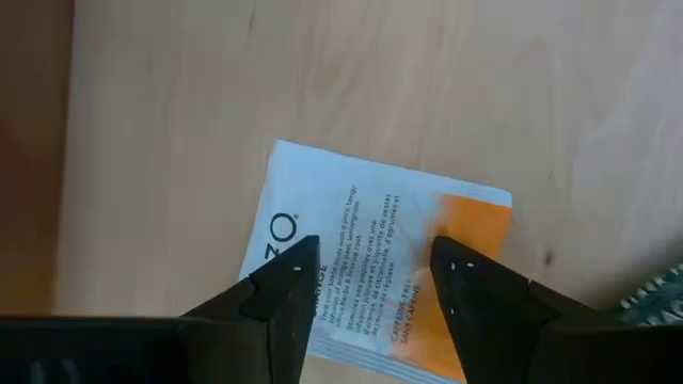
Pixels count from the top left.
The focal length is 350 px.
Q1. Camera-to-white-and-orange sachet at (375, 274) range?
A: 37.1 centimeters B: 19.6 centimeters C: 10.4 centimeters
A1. C

